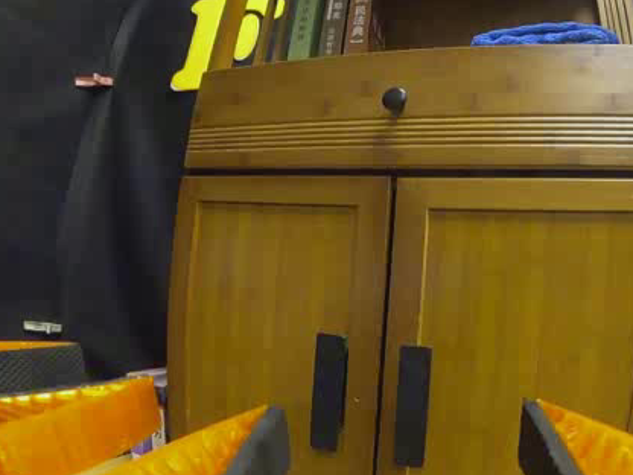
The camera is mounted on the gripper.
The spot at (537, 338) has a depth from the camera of four hundred eight millimetres.
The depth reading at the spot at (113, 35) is one thousand two hundred six millimetres.
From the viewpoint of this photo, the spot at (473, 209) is four hundred forty-three millimetres away.
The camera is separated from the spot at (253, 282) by five hundred forty-one millimetres.
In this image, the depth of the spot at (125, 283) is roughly one thousand one hundred fifty-two millimetres.
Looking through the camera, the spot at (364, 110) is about five hundred five millimetres away.
